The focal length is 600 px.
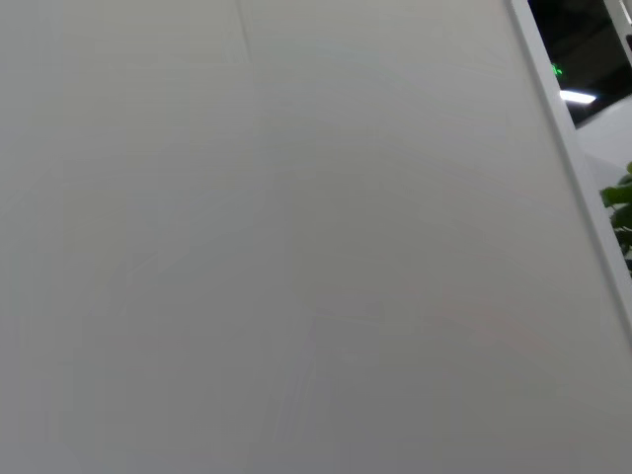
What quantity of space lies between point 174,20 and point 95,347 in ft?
1.028

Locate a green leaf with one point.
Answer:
[619,197]

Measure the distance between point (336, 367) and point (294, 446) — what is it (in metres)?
0.078

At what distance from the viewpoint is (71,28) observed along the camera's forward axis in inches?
20.83

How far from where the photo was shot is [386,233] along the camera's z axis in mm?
598

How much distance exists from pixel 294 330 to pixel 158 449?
0.490ft

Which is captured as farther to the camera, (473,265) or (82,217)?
(473,265)

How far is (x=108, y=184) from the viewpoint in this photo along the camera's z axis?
0.502 m

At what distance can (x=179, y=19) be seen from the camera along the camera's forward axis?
57.6 cm

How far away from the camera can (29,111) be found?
49.2 cm

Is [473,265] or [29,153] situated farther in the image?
[473,265]

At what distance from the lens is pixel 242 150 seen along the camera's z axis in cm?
56.4

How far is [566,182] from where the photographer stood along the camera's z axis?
0.666 meters

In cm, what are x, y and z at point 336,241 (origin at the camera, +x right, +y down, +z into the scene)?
(1.3, 0.3, 57.8)

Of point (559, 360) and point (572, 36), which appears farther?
point (572, 36)

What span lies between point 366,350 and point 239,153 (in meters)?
0.220

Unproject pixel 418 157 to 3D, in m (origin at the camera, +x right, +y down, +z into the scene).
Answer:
(0.100, -0.085, 0.630)

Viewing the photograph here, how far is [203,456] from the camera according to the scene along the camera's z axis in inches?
18.89
